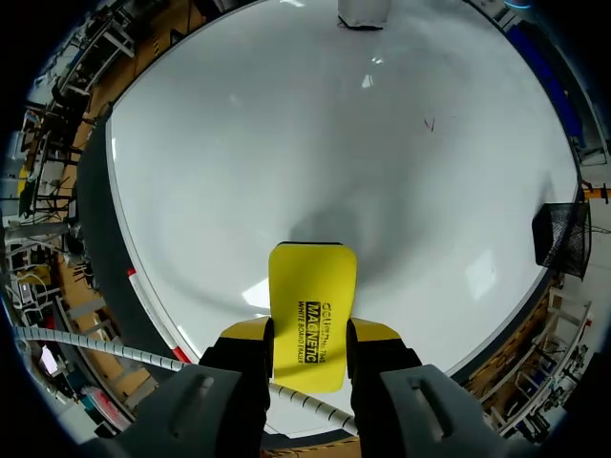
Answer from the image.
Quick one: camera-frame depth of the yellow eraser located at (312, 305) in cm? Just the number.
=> 10.8
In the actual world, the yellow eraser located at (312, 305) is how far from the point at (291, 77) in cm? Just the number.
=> 19.1
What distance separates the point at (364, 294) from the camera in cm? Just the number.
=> 15.6
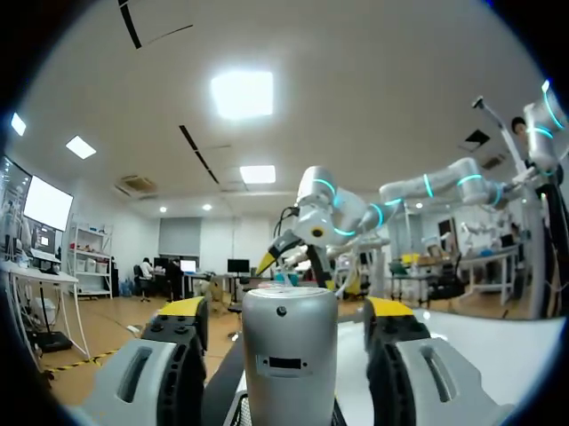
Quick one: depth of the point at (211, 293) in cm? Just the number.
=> 311.6
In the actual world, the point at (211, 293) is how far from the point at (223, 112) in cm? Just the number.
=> 299.8
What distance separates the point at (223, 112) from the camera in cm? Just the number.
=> 172.7
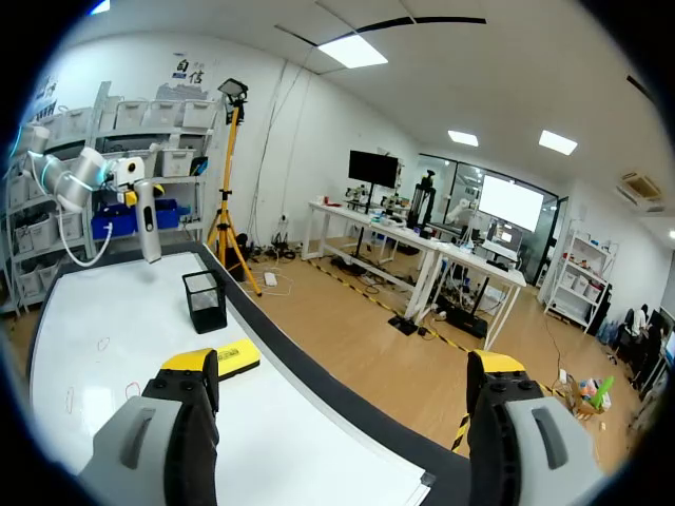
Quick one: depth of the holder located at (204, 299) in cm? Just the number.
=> 34.3
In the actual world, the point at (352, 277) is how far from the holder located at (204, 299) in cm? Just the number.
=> 228.9
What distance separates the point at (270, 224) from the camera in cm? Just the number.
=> 287.3
